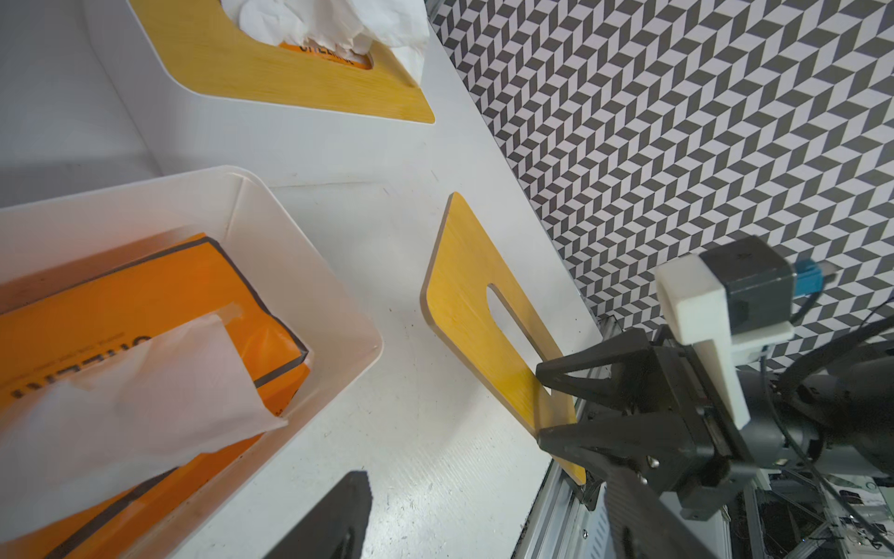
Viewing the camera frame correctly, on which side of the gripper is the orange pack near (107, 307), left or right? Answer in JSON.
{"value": "left"}
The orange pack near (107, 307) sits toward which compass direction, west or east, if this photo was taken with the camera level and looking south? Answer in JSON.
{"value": "east"}
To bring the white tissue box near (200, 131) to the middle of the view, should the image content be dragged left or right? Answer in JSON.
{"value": "right"}
